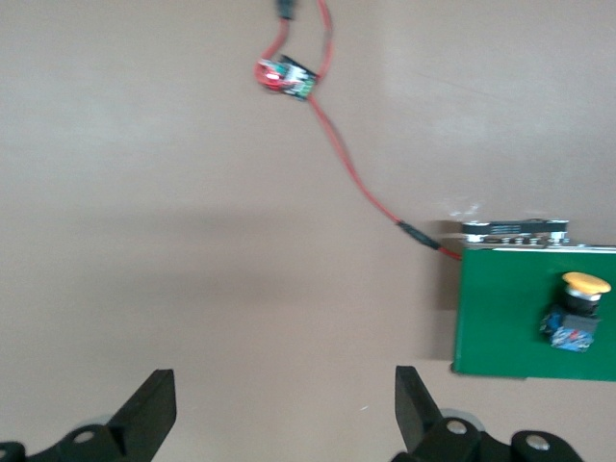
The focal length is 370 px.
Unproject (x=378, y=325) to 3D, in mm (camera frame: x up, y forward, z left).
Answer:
(-121, 498, -90)

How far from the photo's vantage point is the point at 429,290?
1.581ft

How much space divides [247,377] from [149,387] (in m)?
0.426

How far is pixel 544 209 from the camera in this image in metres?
0.450

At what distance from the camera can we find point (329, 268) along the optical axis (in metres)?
0.488

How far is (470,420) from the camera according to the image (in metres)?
0.503

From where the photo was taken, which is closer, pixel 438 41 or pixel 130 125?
pixel 438 41

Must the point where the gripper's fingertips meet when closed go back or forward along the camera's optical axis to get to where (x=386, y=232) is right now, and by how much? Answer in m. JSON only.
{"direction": "forward", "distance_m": 0.308}

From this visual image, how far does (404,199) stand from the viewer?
1.519 feet

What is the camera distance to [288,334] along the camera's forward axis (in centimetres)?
51.1

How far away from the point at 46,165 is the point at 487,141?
56.7 centimetres

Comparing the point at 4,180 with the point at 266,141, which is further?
the point at 4,180

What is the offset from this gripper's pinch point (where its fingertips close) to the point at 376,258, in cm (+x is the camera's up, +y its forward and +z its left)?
(3.2, 31.6, -9.5)

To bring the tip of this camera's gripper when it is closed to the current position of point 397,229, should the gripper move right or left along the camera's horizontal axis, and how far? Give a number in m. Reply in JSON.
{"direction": "right", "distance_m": 0.120}

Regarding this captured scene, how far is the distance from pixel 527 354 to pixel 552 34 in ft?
1.180

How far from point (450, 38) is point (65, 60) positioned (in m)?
0.471

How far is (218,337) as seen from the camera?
522 millimetres

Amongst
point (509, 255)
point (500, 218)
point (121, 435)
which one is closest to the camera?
point (121, 435)

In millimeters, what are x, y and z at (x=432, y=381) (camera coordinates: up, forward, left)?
(-200, 506, -166)

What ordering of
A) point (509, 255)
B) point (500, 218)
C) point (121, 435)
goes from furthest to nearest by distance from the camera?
point (500, 218), point (509, 255), point (121, 435)

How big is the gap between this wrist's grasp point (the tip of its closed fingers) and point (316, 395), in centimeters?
39.7

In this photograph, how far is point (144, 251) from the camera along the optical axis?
0.507 metres

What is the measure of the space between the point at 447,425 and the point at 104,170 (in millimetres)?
514

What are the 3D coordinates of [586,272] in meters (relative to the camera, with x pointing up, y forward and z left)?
(-0.040, 0.393, -0.293)

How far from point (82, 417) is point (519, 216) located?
68.7 centimetres

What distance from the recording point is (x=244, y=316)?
51.2 cm

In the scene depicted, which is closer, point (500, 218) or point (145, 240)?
point (500, 218)
